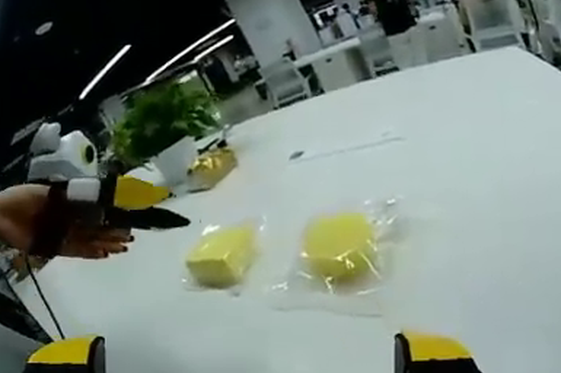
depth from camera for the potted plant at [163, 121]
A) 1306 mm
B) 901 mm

B

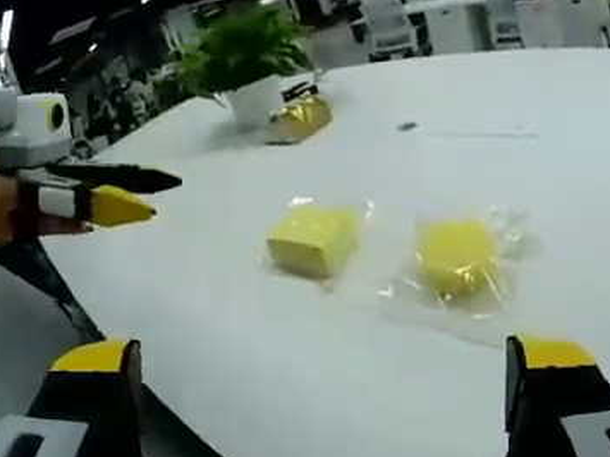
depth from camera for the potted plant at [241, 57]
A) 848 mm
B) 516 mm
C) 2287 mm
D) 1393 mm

A

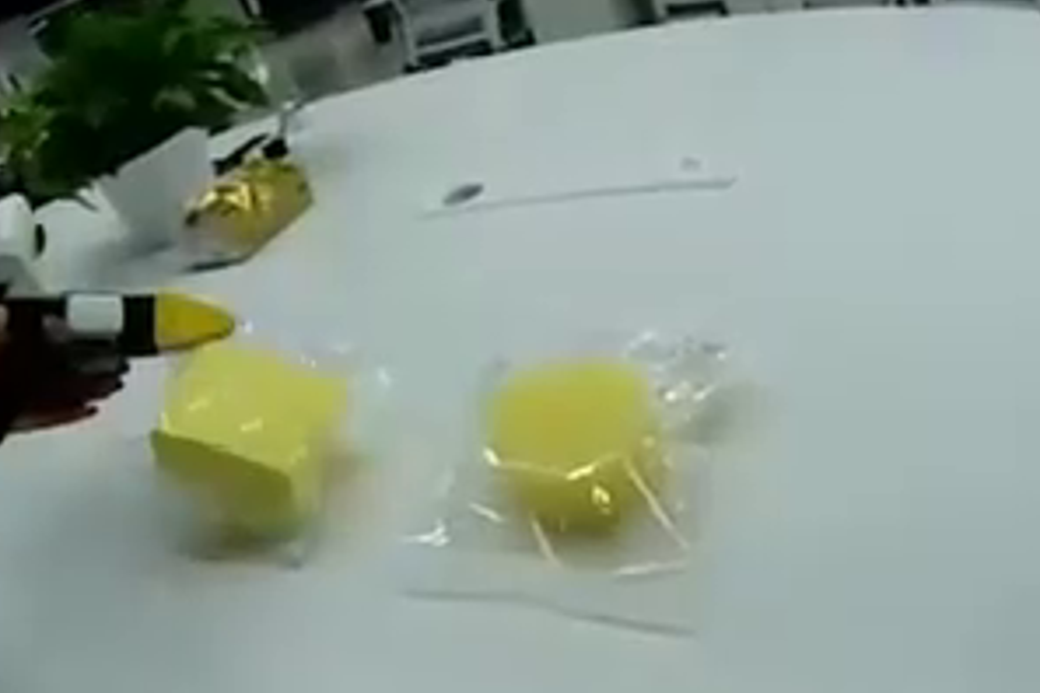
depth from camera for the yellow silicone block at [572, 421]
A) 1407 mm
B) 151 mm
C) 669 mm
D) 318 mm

D

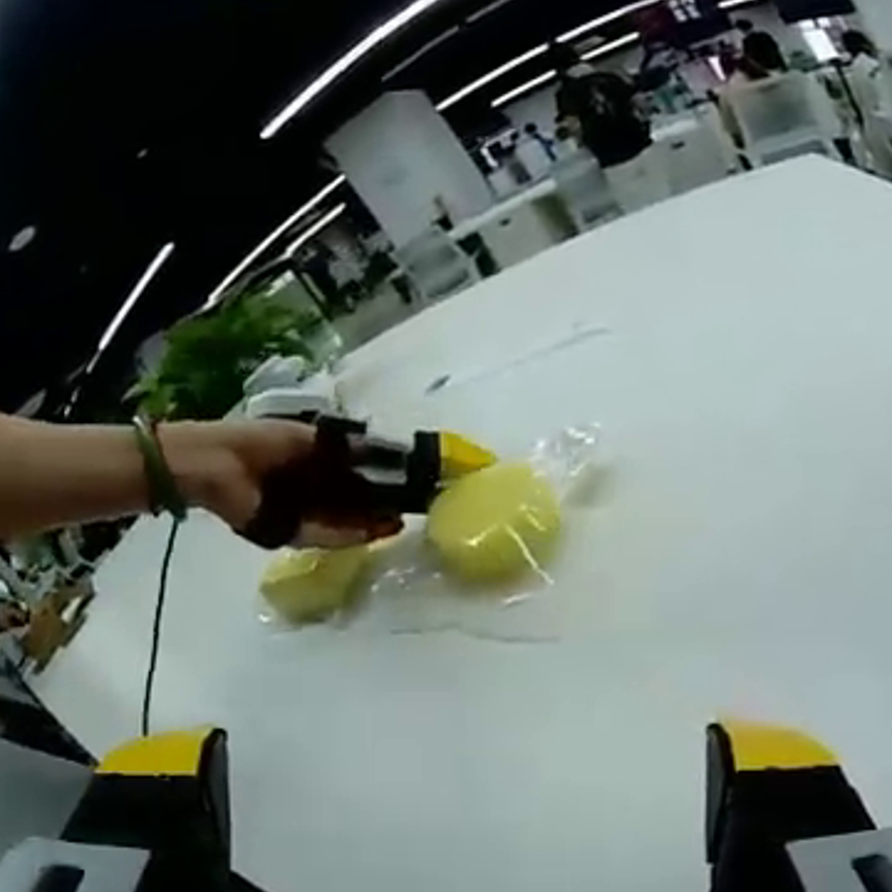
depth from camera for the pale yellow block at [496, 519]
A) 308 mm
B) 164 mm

A

